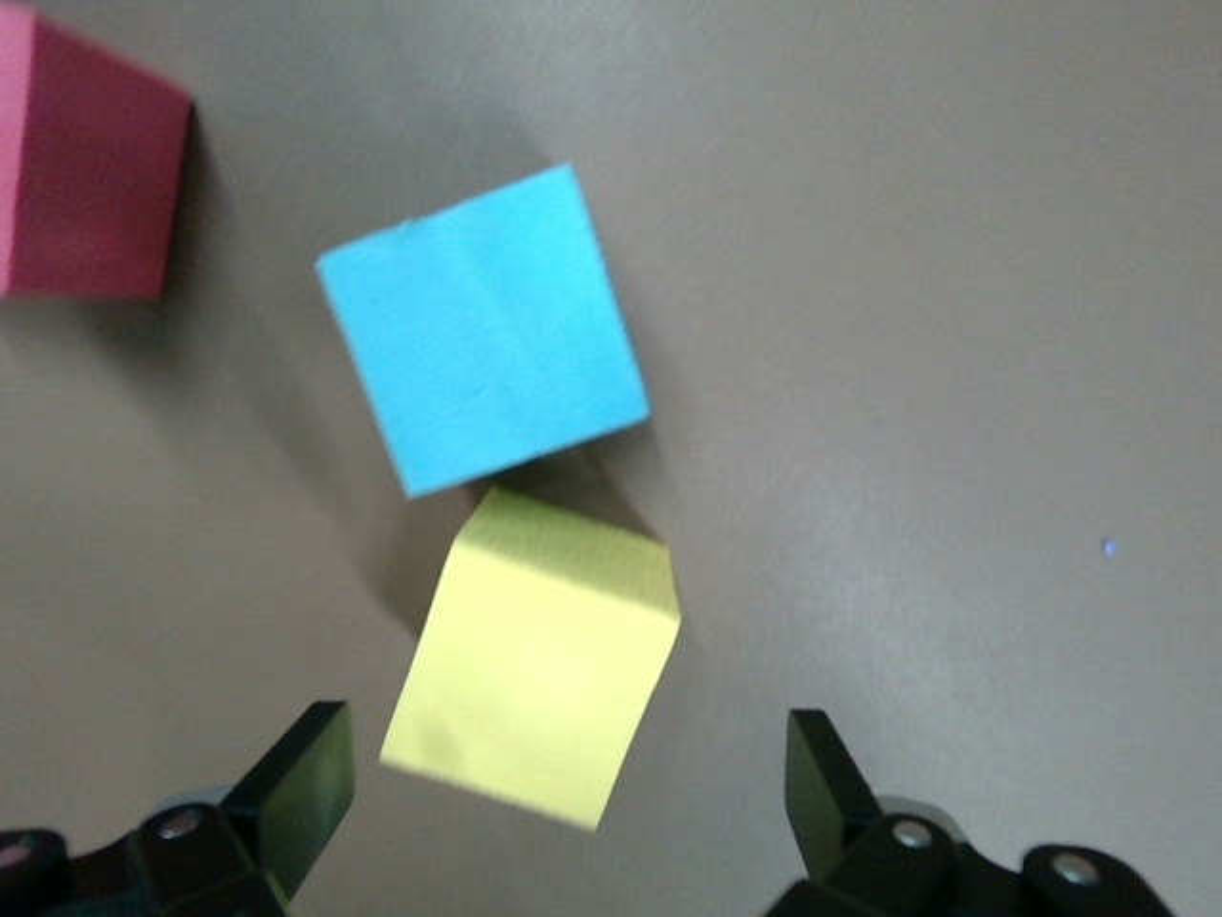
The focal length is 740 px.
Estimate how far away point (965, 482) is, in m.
0.23
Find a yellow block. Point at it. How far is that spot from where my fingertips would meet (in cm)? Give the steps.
Where the fingertips would meet: pixel (570, 746), depth ~ 16.4 cm
Yellow block: pixel (554, 619), depth ~ 17.9 cm
Ahead = object depth - fingertip depth = 17.9 - 16.4 = 1.5 cm
Right of the fingertips ~ -0.5 cm
Down from the fingertips ~ -2.5 cm
Straight-line distance = sqrt(ahead**2 + right**2 + down**2) = sqrt(1.5**2 + (-0.5)**2 + (-2.5)**2) = 3.0 cm
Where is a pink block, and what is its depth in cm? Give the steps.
Pixel: (90, 125)
Edges: (95, 46), (95, 297)
Size in pixels = 297 - 46 = 251 px
Actual size ~ 6.0 cm
Distance from the camera = focal length * actual size / size in pixels = 740 * 6.0 / 251 = 17.7 cm
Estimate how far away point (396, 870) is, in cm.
26.6
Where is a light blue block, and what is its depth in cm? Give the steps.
Pixel: (478, 314)
Edges: (361, 380), (609, 290)
Size in pixels = sqrt((609 - 361)**2 + (380 - 290)**2) = 264 px
Actual size ~ 6.0 cm
Distance from the camera = focal length * actual size / size in pixels = 740 * 6.0 / 264 = 16.8 cm
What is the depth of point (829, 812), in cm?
11.9
